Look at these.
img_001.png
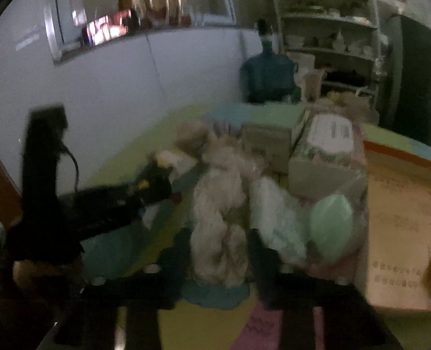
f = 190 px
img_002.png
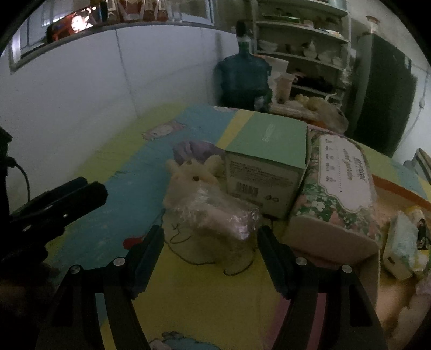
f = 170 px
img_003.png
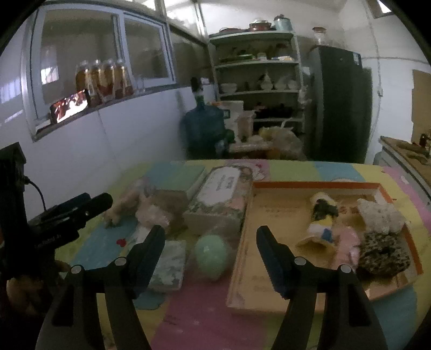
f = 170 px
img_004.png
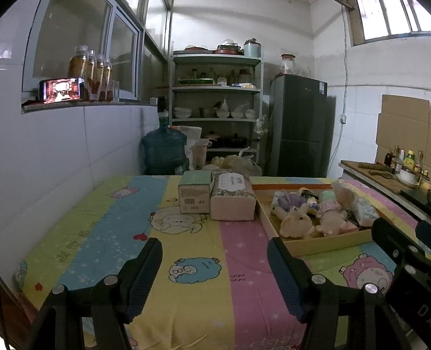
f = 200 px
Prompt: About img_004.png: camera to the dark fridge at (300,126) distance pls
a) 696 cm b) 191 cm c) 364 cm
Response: b)

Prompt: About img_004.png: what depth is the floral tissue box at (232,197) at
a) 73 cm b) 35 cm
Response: b)

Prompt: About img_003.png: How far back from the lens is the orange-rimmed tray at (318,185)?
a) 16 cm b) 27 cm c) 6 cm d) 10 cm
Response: b)

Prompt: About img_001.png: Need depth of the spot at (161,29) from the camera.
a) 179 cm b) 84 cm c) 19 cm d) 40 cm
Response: d)

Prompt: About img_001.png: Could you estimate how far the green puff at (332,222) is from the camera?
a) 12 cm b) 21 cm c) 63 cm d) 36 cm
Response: a)

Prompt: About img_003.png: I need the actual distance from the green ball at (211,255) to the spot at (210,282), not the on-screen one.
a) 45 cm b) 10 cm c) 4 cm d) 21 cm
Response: c)

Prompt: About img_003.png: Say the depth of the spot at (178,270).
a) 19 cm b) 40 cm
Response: a)

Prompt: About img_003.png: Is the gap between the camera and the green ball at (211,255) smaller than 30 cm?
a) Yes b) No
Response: a)

